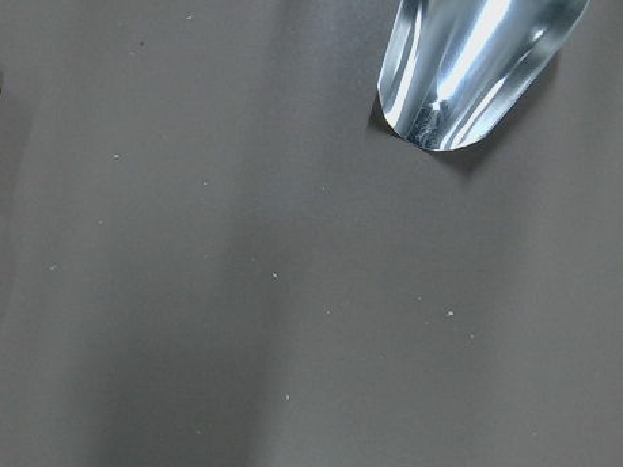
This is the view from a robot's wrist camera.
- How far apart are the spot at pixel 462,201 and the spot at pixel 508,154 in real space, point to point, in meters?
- 0.040 m.
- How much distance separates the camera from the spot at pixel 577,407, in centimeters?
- 35.5 cm.
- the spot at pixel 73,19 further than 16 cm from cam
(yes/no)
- Yes.
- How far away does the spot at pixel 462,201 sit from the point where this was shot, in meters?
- 0.372 m.
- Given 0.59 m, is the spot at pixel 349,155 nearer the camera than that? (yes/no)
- Yes.
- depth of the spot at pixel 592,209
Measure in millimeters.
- 372 mm.
